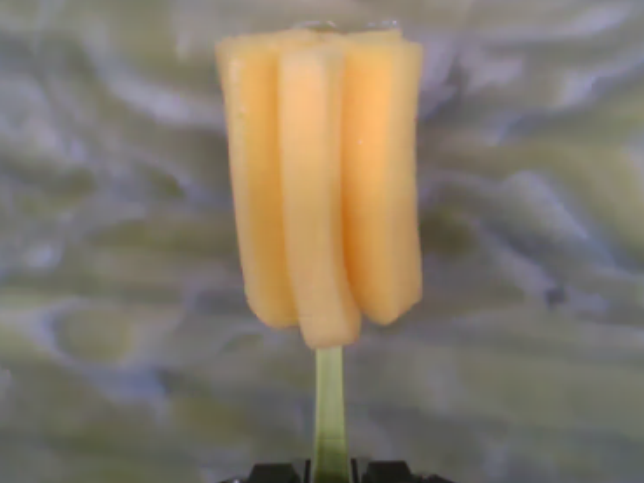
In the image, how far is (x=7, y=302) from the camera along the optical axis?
268 millimetres

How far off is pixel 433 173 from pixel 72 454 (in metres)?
0.184

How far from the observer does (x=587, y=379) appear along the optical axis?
0.264 m

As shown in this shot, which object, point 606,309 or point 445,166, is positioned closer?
point 445,166

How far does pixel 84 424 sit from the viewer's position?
0.978 ft

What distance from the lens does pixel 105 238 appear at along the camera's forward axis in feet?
0.818

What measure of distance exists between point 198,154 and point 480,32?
86 millimetres

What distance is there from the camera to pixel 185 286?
0.258m

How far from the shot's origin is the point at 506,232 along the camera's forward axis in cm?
23.5

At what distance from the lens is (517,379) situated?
0.267 m

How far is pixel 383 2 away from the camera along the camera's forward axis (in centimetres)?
20.1

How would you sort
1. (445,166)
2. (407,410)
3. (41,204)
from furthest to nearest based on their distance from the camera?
1. (407,410)
2. (41,204)
3. (445,166)

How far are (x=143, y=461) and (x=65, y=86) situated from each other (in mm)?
154

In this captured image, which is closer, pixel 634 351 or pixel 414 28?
pixel 414 28

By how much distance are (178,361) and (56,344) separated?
42 millimetres

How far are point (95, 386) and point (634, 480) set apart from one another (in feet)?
0.659

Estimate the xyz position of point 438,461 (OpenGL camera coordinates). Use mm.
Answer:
(44, -82, -292)

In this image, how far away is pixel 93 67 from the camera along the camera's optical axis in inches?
8.60

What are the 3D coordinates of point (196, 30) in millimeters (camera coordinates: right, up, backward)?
(-33, 55, -210)

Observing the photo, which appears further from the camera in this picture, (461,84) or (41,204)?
(41,204)

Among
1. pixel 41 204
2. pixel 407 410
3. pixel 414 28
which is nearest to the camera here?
pixel 414 28

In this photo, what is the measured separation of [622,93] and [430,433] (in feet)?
0.457

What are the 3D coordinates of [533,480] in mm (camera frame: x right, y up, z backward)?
(79, -90, -293)
